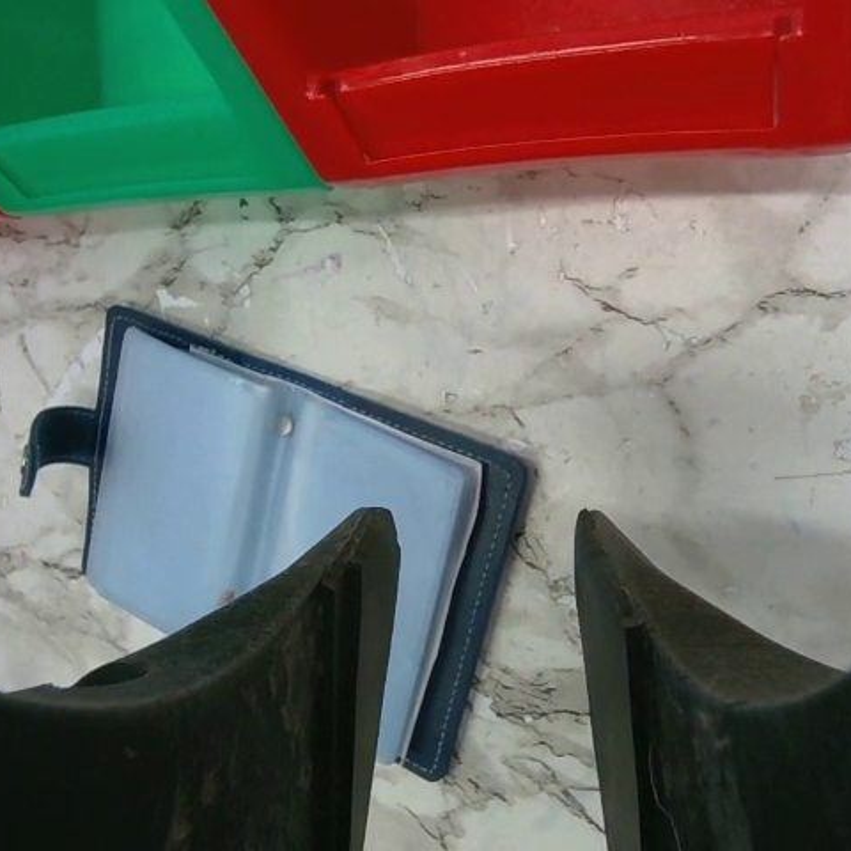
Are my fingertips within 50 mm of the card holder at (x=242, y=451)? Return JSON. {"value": false}
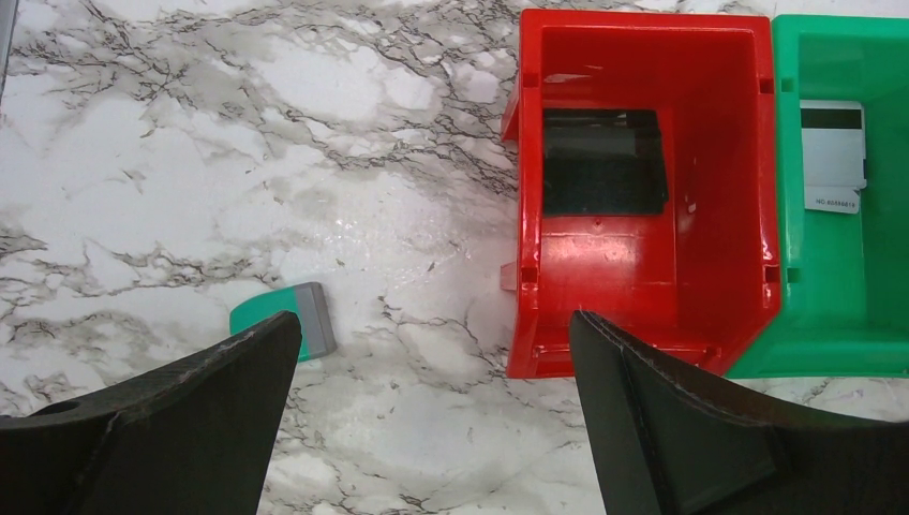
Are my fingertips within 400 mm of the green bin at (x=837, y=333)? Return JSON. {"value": true}
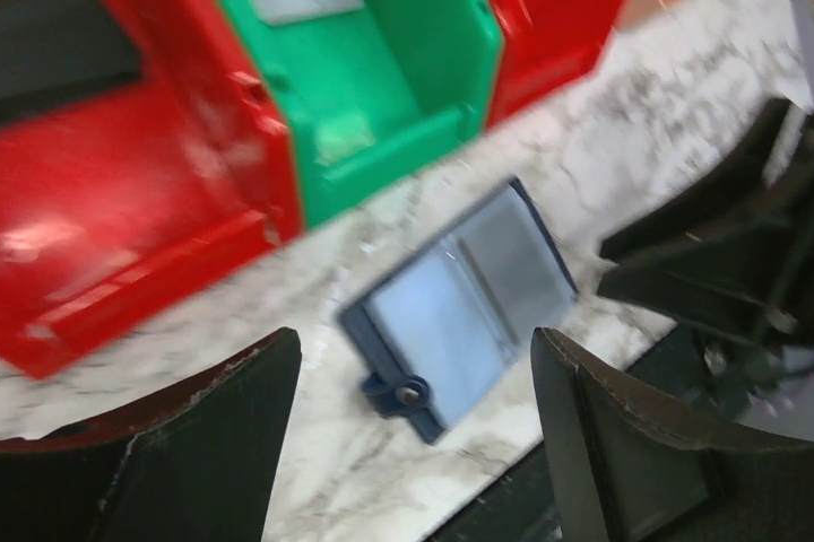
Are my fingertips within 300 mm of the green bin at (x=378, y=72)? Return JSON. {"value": true}
